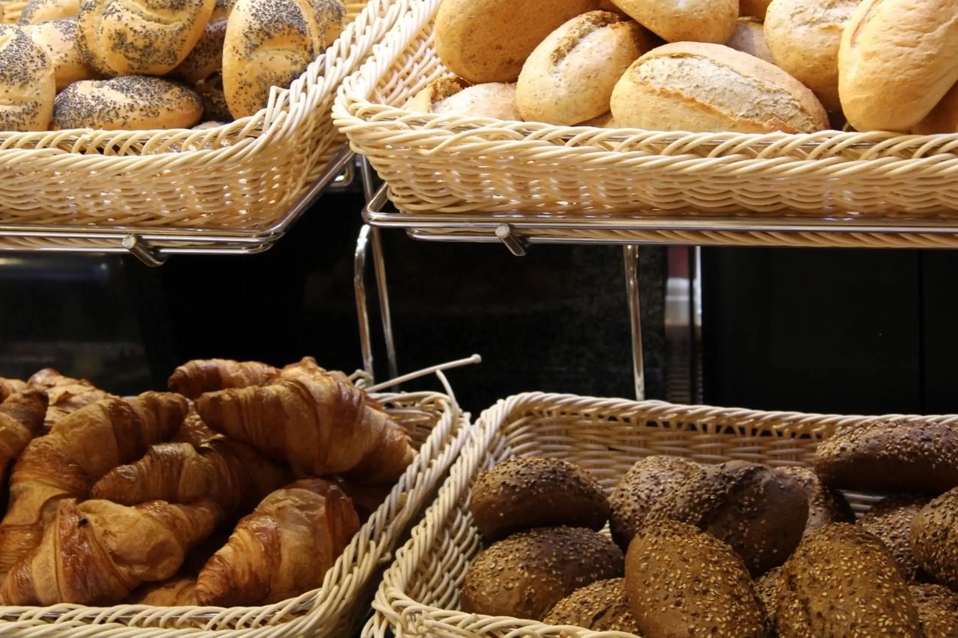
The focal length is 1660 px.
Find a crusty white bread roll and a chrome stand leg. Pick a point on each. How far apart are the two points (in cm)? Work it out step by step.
Crusty white bread roll: at (713, 94), depth ≈ 84.0 cm
Chrome stand leg: at (634, 315), depth ≈ 114.7 cm
Difference across the image ≈ 12.2 cm
Depth difference = 114.7 − 84.0 = 30.7 cm
Total distance = √(difference across the image² + depth difference²) = √(12.2² + 30.7²) = 33.0 cm
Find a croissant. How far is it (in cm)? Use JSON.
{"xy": [106, 551], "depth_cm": 94.2}
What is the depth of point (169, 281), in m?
1.465
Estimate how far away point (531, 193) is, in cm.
86.1
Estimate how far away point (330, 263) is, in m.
1.447
